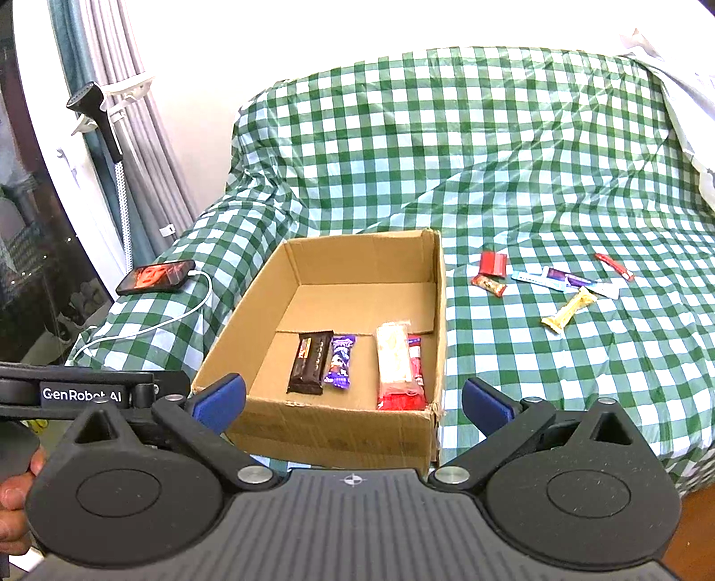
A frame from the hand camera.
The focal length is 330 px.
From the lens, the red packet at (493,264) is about 0.60m away.
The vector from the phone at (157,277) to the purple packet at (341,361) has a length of 0.34m.
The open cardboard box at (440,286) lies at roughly 0.40m from the camera.
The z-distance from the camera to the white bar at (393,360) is 0.40m.
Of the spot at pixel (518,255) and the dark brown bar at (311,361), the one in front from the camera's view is the dark brown bar at (311,361).
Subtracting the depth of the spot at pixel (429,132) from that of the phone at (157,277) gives -0.20m.
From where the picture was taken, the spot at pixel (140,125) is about 0.82m away.
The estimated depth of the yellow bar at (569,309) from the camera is 0.45m.
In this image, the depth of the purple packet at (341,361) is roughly 0.43m.
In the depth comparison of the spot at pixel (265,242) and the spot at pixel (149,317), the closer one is the spot at pixel (149,317).
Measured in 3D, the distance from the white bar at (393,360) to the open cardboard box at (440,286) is 0.11m.
